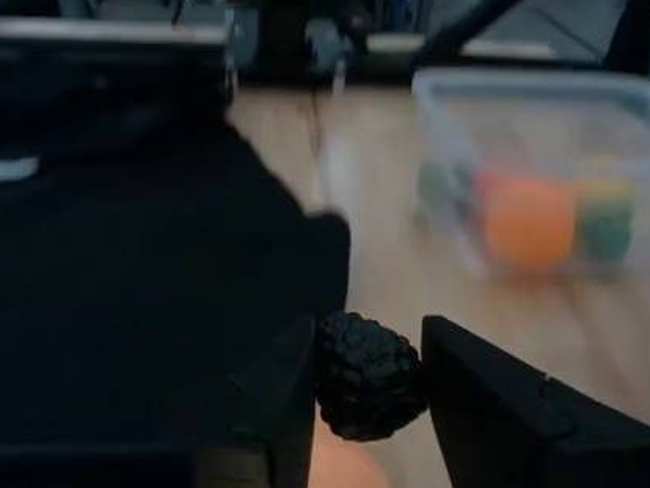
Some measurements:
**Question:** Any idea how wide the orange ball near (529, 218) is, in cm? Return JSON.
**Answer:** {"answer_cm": 5.0}

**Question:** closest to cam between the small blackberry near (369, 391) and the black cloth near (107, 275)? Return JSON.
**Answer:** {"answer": "small blackberry"}

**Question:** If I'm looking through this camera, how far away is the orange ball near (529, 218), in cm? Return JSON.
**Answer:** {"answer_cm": 27.9}

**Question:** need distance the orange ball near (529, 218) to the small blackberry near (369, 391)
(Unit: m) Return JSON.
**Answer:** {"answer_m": 0.217}

